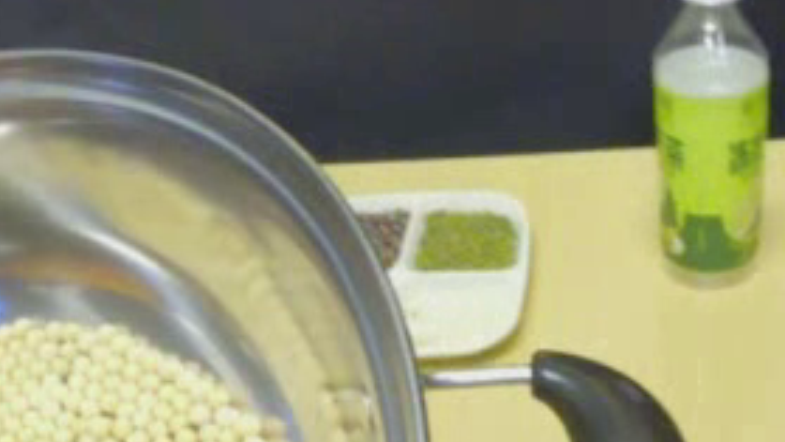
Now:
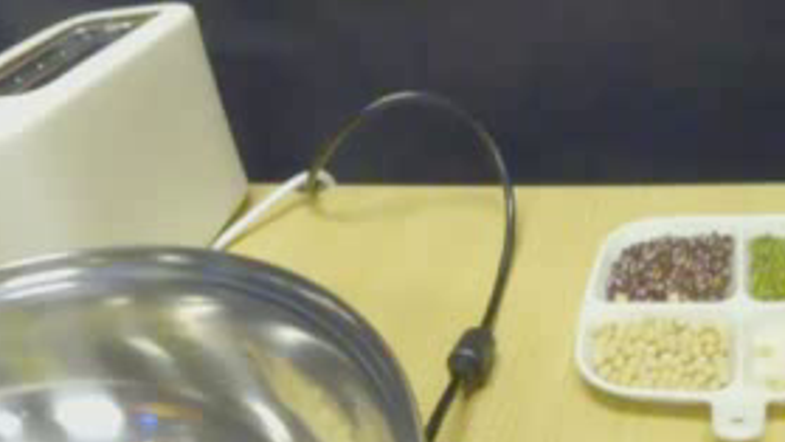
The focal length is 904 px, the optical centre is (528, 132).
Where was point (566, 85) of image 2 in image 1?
[304, 73]
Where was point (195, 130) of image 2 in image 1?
out of view
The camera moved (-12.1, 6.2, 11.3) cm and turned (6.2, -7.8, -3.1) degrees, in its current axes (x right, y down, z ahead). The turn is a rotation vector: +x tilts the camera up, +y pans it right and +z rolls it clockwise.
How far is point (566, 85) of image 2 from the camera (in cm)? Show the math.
In image 1: (304, 73)
Lens distortion: too large to triangulate
Depth ≈ 71.2 cm
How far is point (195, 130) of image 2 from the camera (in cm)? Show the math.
In image 1: out of view, so can't triangulate
Depth ≈ 55.7 cm
